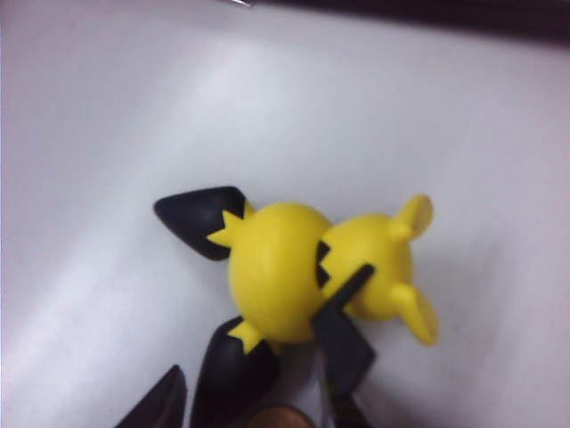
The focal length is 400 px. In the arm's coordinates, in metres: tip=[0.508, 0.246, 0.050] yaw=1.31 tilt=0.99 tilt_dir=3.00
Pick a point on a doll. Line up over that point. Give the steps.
Doll: pixel (307, 271)
Spot straight below the gripper: (252, 370)
Error right in the image ≈ 0.015 m
Error up in the image ≈ 0.020 m
Image right, in the arm's axes = (cos(yaw), sin(yaw)) = (cos(1.31), sin(1.31)) = (0.258, 0.966)
Image up, in the arm's axes = (-sin(yaw), cos(yaw)) = (-0.966, 0.258)
Move = error right × image right + error up × image up = 0.015 × (0.258, 0.966) + 0.020 × (-0.966, 0.258) = (-0.015, 0.020) m
Target = tip + move = (0.508, 0.246) + (-0.015, 0.020) = (0.493, 0.266) m
Distance to move = √((-0.015)² + 0.020²) = 0.025 m
Lined up to begin with (within 0.02 m)? 0.025 ≥ 0.02, so no
